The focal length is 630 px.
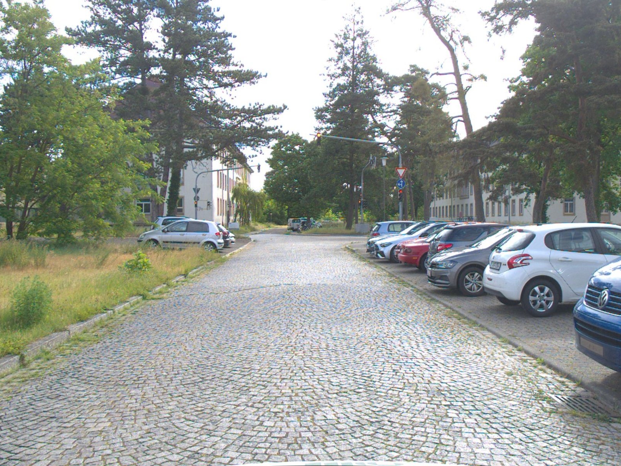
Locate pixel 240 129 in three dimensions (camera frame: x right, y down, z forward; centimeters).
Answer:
(-526, -743, 4729)

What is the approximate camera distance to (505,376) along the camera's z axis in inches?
249

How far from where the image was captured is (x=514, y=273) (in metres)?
10.5

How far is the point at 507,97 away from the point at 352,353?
26.2 m

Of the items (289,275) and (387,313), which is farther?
(289,275)

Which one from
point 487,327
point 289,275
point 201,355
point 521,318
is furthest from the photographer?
point 289,275

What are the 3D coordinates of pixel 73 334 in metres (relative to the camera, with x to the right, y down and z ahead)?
(-3.29, 1.34, 8.78)

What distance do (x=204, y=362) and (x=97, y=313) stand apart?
3.99m

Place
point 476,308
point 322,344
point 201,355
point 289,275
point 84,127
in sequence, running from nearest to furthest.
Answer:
point 201,355, point 322,344, point 476,308, point 289,275, point 84,127

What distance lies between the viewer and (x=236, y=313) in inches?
408

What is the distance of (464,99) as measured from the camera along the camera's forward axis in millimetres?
44496

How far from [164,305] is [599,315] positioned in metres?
7.96

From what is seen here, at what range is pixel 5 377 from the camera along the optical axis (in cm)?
668

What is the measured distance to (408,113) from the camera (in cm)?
6526

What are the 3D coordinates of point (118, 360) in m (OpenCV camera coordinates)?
(-2.19, 1.38, 7.20)

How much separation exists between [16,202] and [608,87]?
83.5 feet

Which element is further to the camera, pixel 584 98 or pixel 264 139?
pixel 264 139

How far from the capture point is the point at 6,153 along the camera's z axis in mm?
23581

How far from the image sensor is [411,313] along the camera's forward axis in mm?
10460

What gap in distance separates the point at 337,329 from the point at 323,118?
6377 centimetres

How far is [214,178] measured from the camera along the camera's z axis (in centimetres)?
7846

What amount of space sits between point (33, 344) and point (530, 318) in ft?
24.4
